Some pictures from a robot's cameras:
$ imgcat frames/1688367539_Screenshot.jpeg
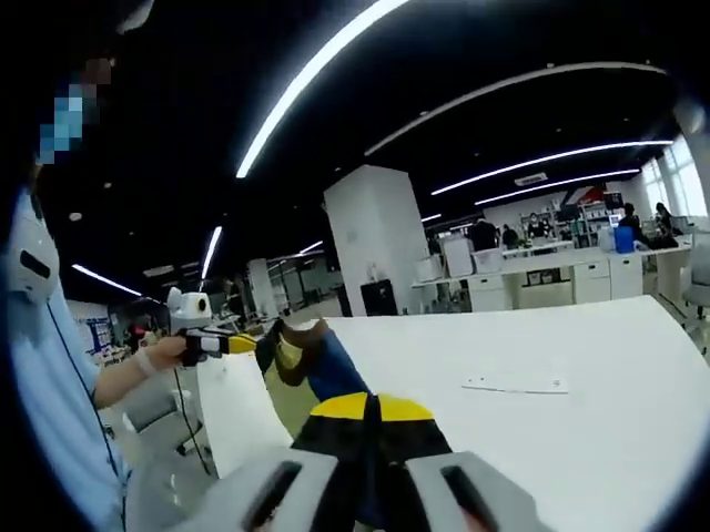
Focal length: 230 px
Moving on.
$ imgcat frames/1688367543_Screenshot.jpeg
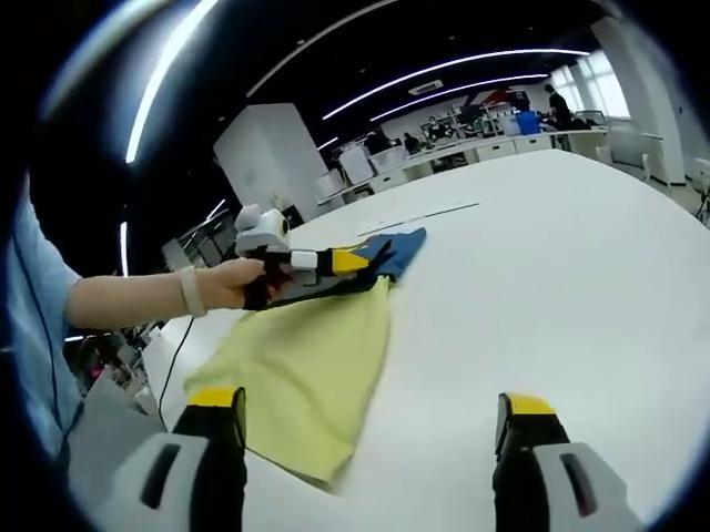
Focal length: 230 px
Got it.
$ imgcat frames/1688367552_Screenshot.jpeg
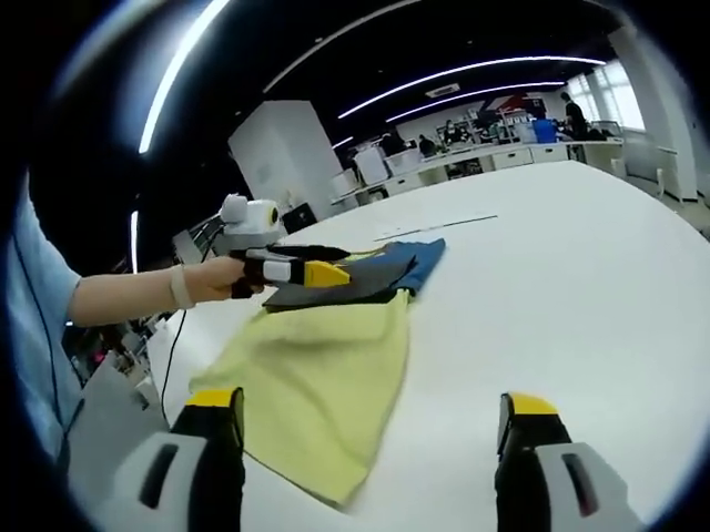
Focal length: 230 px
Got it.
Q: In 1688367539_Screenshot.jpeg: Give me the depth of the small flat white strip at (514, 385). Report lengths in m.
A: That's 0.42 metres.
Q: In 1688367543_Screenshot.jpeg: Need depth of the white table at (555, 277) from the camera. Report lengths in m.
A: I'd estimate 0.17 metres.
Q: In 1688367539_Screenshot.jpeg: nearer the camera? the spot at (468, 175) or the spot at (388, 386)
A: The spot at (388, 386) is nearer the lens.
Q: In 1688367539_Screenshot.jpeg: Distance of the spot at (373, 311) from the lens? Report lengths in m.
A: Roughly 2.95 metres.
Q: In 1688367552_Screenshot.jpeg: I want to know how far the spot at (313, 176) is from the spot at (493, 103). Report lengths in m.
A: About 5.42 metres.
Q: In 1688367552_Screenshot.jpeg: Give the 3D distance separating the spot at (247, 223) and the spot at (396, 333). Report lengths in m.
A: It comes to 0.22 metres.
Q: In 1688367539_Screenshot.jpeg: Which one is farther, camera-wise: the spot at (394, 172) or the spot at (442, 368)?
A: The spot at (394, 172), I'd say.
